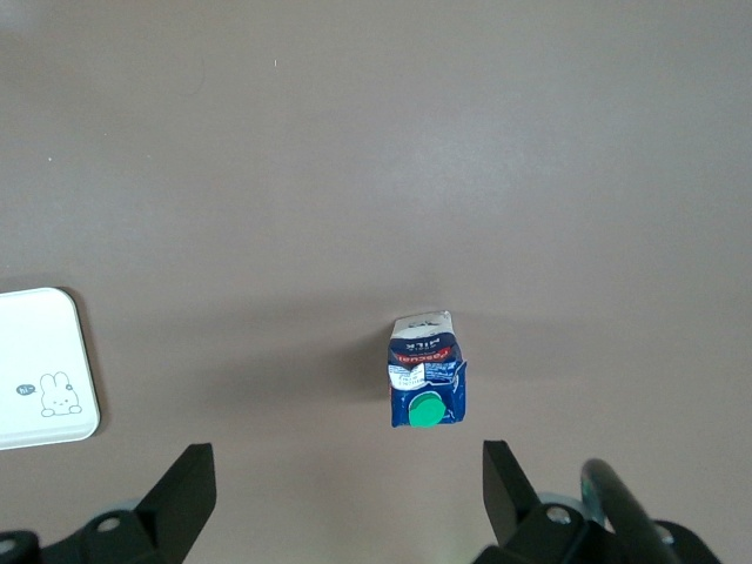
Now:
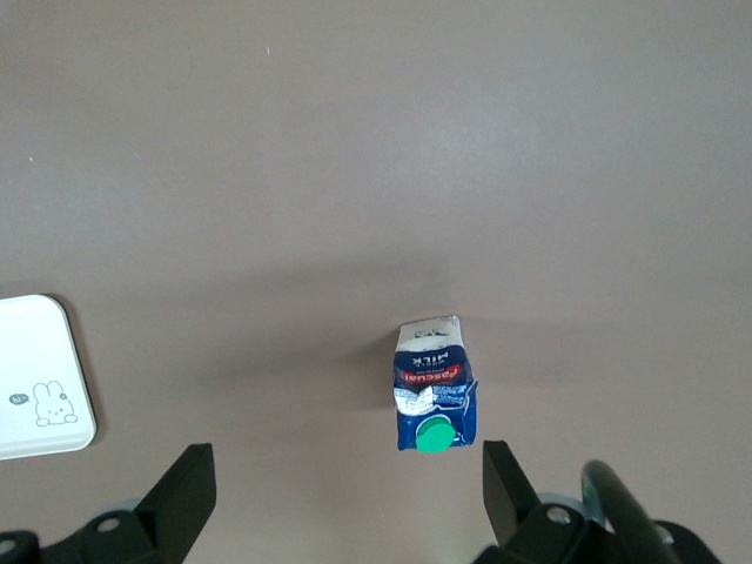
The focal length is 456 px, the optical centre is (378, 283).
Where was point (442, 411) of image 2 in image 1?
[433, 388]
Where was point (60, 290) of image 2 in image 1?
[71, 283]
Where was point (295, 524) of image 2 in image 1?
[291, 516]
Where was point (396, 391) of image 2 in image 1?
[390, 368]
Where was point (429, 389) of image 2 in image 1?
[421, 366]
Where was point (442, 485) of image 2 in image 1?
[434, 477]
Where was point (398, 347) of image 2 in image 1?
[393, 335]
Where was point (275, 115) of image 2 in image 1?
[281, 121]
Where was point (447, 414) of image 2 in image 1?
[437, 390]
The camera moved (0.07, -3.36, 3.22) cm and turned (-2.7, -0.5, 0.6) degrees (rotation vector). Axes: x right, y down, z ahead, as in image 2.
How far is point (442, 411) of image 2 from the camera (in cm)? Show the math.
In image 1: (433, 388)
Lens distortion: small
With the camera's turn undone = (433, 388) rotated by (2.7, 0.5, -0.6) degrees = (437, 365)
Shift in y = 365 − 411 = -46 px
Pixels from centre = 365 − 283 = 82 px
Depth = (focal length × move down − pixels from centre × move ahead) / shift = (456 × (-3.36) − 82 × 3.22) / (-46) = (-1532.16 − 264.04) / (-46) = -1796.2 / (-46) = 39.0 cm
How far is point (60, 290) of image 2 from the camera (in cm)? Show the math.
In image 1: (71, 283)
Lens distortion: small
With the camera's turn undone = (71, 283) rotated by (2.7, 0.5, -0.6) degrees = (76, 265)
Shift in y = 265 − 290 = -25 px
Pixels from centre = 265 − 283 = -18 px
Depth = (focal length × move down − pixels from centre × move ahead) / shift = (456 × (-3.36) − (-18) × 3.22) / (-25) = (-1532.16 − (-57.96)) / (-25) = -1474.2 / (-25) = 59.0 cm
